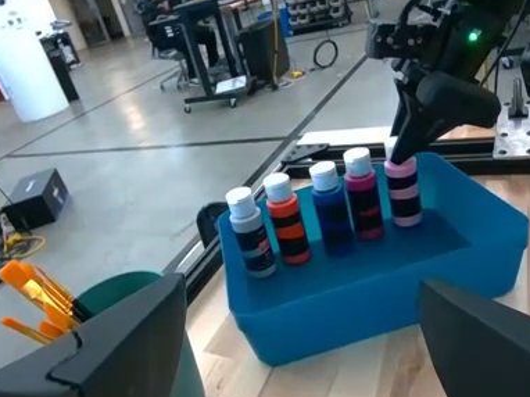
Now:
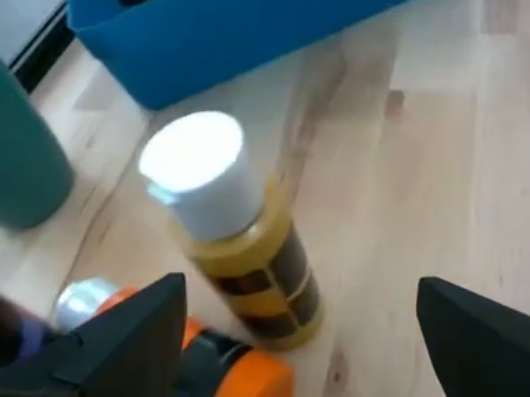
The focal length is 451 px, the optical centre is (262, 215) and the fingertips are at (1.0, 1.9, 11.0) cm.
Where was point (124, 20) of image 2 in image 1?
[265, 314]
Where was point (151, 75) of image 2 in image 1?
[276, 345]
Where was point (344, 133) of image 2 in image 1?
out of view
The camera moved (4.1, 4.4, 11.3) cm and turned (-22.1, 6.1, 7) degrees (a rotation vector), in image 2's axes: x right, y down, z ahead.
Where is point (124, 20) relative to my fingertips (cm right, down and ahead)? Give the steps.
Match in image 1: (265, 314)
Lens distortion: small
Corrected for the turn = (265, 314) rotated by (22.1, -6.1, -7) degrees = (218, 140)
Disparity in y = 140 - 20 = 120 px
Pixels from centre = 140 - 215 = -75 px
Depth = (focal length · move down - pixels from centre · move ahead) / disparity = (451 · 4.4 - (-75) · 11.3) / 120 = (1984.4 - (-847.5)) / 120 = 2831.9 / 120 = 23.6 cm
Right of the camera = (x - centre x) · depth / focal length = (124 - 262) · 23.6 / 451 = -7.2 cm
Down from the camera = (y - centre y) · depth / focal length = (20 - 215) · 23.6 / 451 = -10.2 cm
From the fingertips = (right, down, depth) - fingertips = (-7.2, -10.2, 23.6) - (1.0, 1.9, 11.0) = (-8.2, -12.1, 12.6) cm
Between the fingers? no
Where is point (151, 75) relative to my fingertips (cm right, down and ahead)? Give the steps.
Match in image 1: (276, 345)
Lens distortion: small
Corrected for the turn = (276, 345) rotated by (22.1, -6.1, -7) degrees = (232, 168)
Disparity in y = 168 - 75 = 93 px
Pixels from centre = 168 - 215 = -47 px
Depth = (focal length · move down - pixels from centre · move ahead) / disparity = (451 · 4.4 - (-47) · 11.3) / 93 = (1984.4 - (-531.1)) / 93 = 2515.5 / 93 = 27.0 cm
Right of the camera = (x - centre x) · depth / focal length = (151 - 262) · 27.0 / 451 = -6.6 cm
Down from the camera = (y - centre y) · depth / focal length = (75 - 215) · 27.0 / 451 = -8.4 cm
From the fingertips = (right, down, depth) - fingertips = (-6.6, -8.4, 27.0) - (1.0, 1.9, 11.0) = (-7.6, -10.3, 16.0) cm
Between the fingers? no
